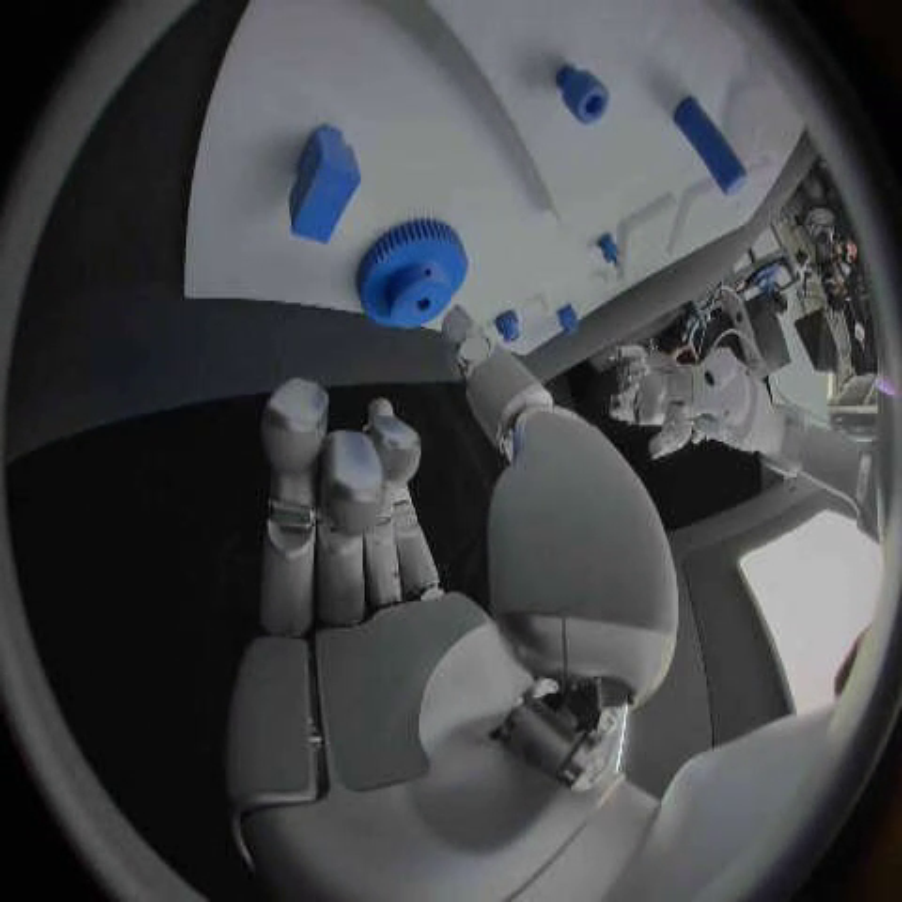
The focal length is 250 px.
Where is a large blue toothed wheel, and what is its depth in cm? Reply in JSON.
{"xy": [412, 273], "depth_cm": 12.2}
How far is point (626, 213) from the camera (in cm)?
12.8
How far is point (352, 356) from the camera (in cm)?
21.2
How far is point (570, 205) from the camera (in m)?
0.116
